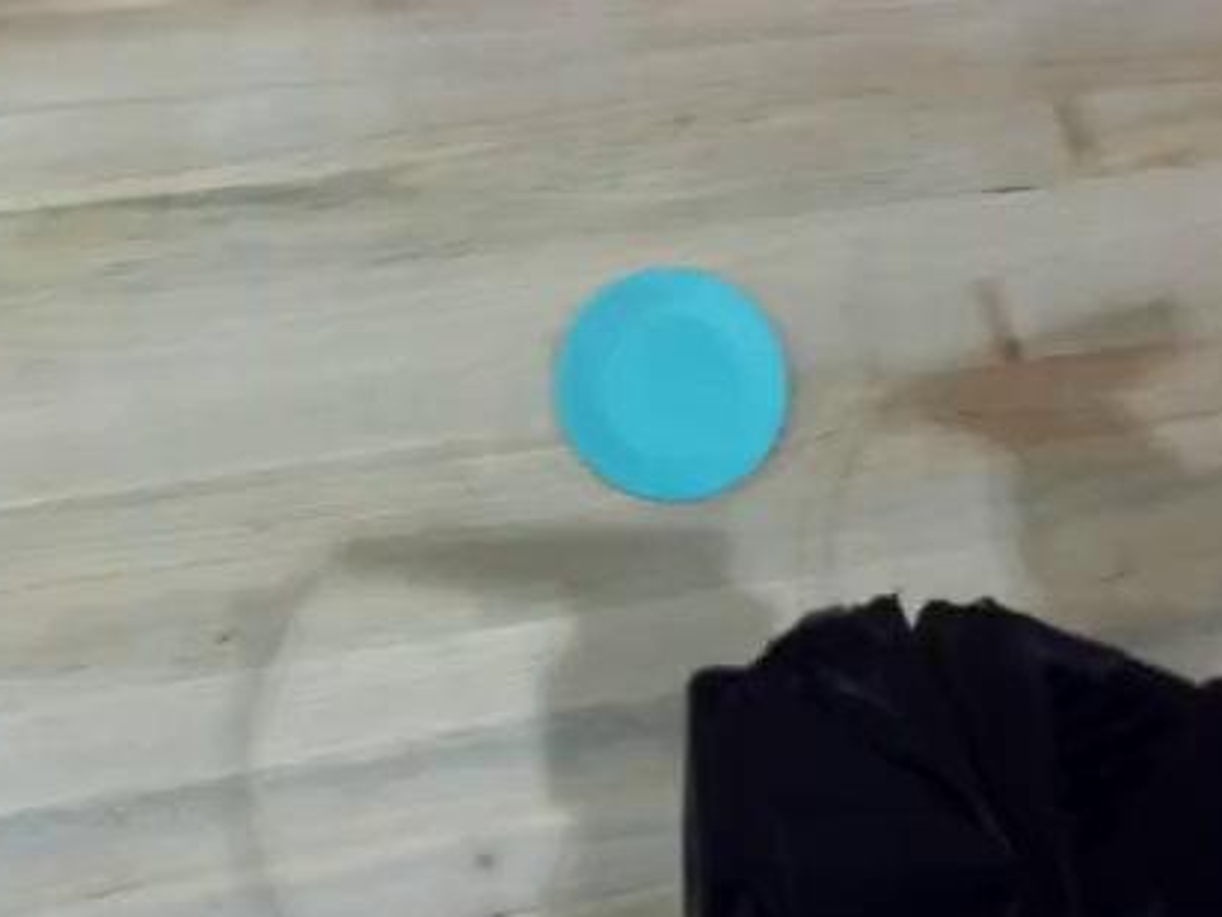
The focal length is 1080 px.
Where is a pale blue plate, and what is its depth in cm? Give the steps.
Pixel: (668, 369)
Opposite edges: (671, 268), (671, 500)
Apparent span = 500 - 268 = 232 px
Physical span ~ 11.5 cm
Distance from the camera = focal length * physical span / apparent span = 1080 * 11.5 / 232 = 53.5 cm
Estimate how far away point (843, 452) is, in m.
0.55
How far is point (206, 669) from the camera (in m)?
0.51
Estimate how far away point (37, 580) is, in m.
0.50
